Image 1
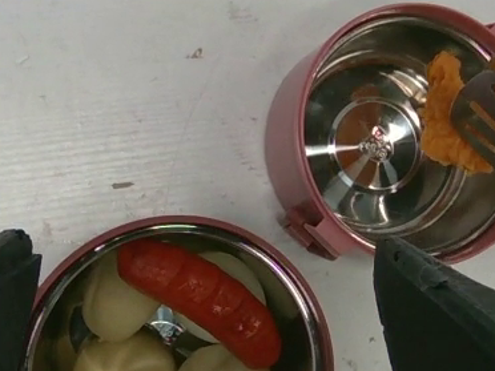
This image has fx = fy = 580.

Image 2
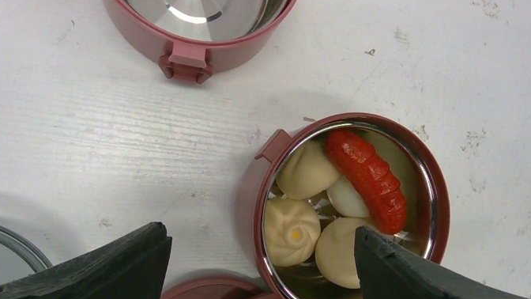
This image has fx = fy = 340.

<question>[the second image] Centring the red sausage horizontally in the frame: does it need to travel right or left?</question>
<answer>Left.</answer>
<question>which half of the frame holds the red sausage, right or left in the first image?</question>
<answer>Left.</answer>
